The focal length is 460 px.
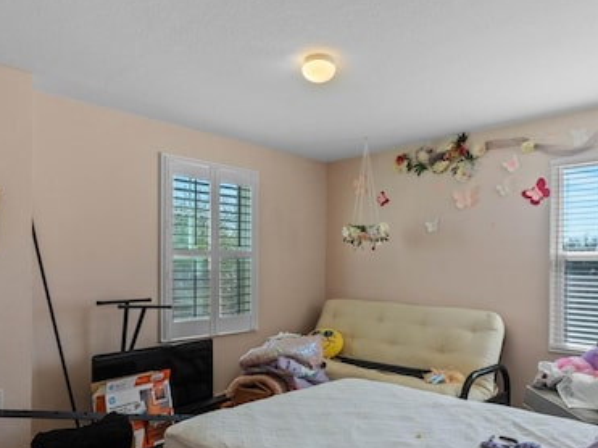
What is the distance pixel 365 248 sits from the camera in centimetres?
469

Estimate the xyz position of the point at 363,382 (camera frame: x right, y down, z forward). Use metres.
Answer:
(0.39, 0.96, 2.68)

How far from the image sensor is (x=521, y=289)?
3571 millimetres

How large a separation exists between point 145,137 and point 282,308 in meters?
2.02

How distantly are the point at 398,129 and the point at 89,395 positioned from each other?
314 cm

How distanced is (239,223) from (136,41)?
6.63 ft

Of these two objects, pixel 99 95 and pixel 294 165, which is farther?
pixel 294 165

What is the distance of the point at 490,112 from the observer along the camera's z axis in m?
3.46

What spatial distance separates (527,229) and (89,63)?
3.23 metres

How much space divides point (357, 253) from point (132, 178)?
229 centimetres

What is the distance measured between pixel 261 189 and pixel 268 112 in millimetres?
1082

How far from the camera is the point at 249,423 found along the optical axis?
202 cm

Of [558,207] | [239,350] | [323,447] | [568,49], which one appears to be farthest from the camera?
[239,350]

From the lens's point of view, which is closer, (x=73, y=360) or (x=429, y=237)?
(x=73, y=360)

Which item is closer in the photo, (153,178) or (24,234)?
(24,234)

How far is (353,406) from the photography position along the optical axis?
224cm

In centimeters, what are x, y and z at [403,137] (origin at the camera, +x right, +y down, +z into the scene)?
(94, -75, 417)

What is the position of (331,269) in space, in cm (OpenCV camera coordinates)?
(36, 52, 501)

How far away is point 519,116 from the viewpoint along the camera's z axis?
3540 millimetres

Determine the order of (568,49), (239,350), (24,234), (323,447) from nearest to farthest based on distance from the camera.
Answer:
(323,447), (568,49), (24,234), (239,350)

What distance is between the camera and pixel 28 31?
2.42 meters

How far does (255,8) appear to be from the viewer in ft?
7.07

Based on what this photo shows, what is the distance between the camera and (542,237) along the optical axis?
3500mm
